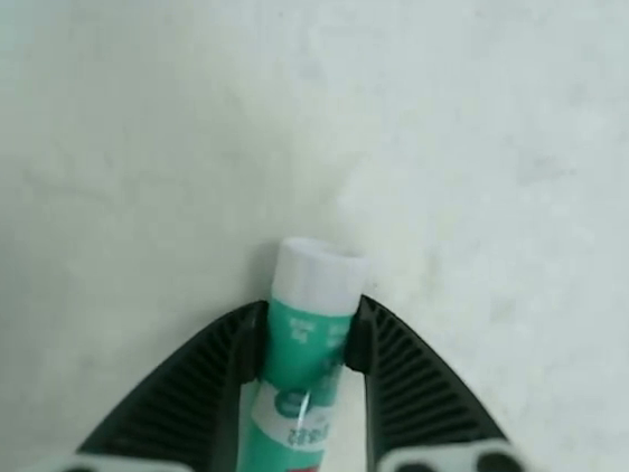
depth reading for the green glue stick at pixel column 298, row 364: 12.7 centimetres
the spot at pixel column 20, row 272 range from camera: 14.1 centimetres
the spot at pixel column 134, row 143 depth from viewpoint: 13.9 centimetres
distance from camera to the spot at pixel column 195, row 129: 13.7 centimetres
depth of the spot at pixel column 196, row 266: 14.3 centimetres
d(the spot at pixel column 20, row 272, the green glue stick at pixel column 298, row 364): 8.1 centimetres
